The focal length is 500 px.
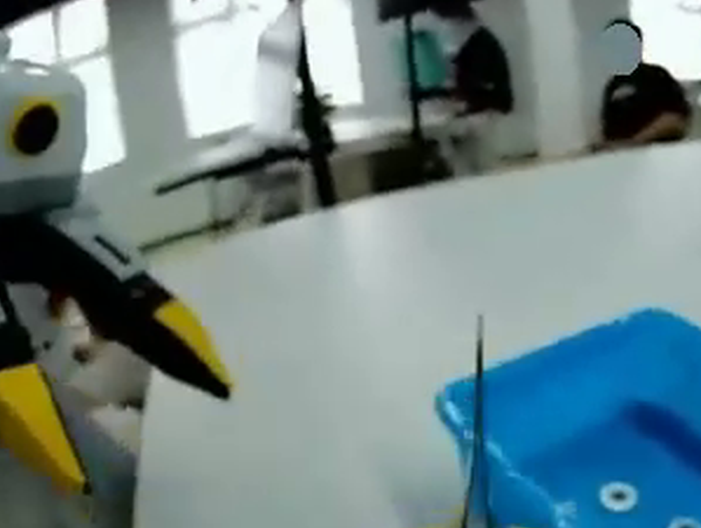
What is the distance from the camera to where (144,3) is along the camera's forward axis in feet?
11.567

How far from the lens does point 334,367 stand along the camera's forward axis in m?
0.331

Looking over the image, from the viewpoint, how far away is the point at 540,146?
13.422 feet

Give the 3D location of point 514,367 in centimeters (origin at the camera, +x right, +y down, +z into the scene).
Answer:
(6.6, 4.2, 19.1)

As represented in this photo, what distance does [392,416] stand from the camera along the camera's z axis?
26.6cm

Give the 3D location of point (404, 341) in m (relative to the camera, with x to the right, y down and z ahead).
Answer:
(0.037, 0.054, 0.344)

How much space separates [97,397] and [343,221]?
1.820ft

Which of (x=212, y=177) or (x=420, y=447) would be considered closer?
(x=420, y=447)

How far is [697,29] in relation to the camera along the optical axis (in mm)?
4098

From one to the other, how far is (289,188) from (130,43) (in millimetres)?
2524

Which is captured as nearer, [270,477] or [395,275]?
[270,477]

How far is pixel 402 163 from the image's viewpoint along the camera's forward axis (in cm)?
267.5

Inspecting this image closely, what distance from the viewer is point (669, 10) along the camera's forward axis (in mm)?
4003

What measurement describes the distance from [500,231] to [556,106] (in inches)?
147.56

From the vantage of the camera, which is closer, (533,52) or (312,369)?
(312,369)

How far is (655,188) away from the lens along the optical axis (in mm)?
600

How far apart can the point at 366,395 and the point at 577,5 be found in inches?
155.81
